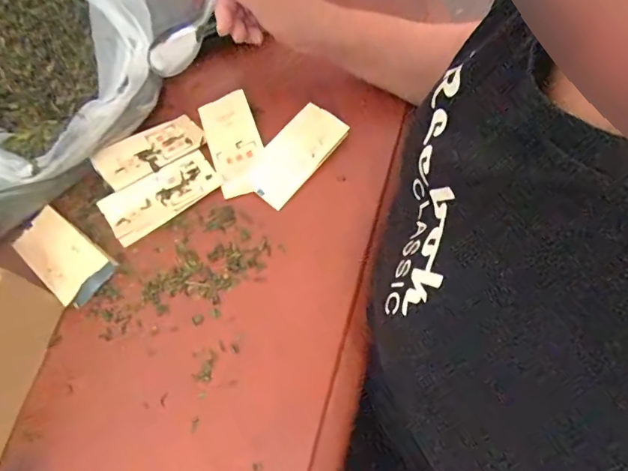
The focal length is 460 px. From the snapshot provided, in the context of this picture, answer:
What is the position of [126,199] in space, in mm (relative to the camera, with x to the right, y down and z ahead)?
(-176, -34, 434)

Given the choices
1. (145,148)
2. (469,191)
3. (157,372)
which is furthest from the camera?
(145,148)

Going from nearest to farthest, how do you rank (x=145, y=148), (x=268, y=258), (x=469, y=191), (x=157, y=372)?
1. (x=469, y=191)
2. (x=157, y=372)
3. (x=268, y=258)
4. (x=145, y=148)

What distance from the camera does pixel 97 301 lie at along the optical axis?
0.40 metres

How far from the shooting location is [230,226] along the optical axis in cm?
43.1

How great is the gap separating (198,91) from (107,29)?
0.10 meters

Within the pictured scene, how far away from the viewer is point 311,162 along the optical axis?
1.479 feet

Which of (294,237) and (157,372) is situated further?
(294,237)

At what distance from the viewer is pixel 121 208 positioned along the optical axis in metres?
0.43

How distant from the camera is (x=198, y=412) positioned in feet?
1.19

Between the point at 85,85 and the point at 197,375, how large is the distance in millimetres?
330

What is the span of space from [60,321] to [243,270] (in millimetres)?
163

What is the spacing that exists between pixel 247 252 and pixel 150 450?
0.572 ft

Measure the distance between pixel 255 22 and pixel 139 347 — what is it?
321mm

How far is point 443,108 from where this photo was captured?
310 millimetres

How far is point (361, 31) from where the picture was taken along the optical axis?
443 millimetres

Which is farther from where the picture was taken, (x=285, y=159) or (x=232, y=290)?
(x=285, y=159)

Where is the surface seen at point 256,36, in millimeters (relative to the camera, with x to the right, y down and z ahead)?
(-57, -198, 462)

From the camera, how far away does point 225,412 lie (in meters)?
0.36

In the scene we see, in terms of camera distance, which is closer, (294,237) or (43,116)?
(294,237)

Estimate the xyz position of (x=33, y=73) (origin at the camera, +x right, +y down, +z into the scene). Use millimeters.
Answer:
(-300, -174, 496)

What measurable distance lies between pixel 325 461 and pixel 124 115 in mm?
347

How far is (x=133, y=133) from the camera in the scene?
0.46 metres
